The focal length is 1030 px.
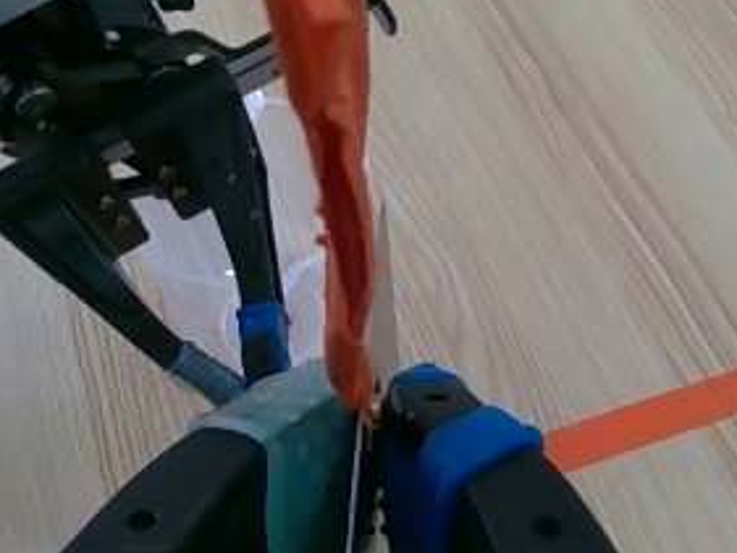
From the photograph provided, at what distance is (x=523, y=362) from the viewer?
44.2 centimetres

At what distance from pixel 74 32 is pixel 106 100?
0.063 ft

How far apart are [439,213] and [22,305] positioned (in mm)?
196

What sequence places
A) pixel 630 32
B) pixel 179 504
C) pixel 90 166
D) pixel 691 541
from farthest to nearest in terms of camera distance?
1. pixel 630 32
2. pixel 691 541
3. pixel 90 166
4. pixel 179 504

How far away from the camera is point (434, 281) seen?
47.3cm

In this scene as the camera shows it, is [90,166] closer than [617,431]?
Yes

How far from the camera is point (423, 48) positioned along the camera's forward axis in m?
0.57

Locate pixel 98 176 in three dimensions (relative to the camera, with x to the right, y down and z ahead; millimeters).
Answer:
(-74, -27, 298)

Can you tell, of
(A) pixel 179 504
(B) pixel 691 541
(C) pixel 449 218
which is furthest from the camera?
(C) pixel 449 218

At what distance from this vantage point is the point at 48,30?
29.1 cm

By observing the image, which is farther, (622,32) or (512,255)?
(622,32)

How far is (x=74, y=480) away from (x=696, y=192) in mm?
313

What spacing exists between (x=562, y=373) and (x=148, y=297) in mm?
191

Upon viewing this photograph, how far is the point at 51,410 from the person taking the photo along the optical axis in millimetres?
449

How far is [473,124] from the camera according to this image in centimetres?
53.2

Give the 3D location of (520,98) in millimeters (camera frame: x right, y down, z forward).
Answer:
(80, -92, 540)

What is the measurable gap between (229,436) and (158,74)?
20.9 centimetres

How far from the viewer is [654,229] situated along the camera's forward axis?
18.92 inches

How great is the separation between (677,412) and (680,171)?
13.9 centimetres

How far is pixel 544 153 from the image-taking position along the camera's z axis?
515 millimetres

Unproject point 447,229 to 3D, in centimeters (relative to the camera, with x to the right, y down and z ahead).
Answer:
(3.8, -2.2, 49.2)

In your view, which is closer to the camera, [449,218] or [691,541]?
[691,541]

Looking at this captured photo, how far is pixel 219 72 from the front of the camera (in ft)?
0.96
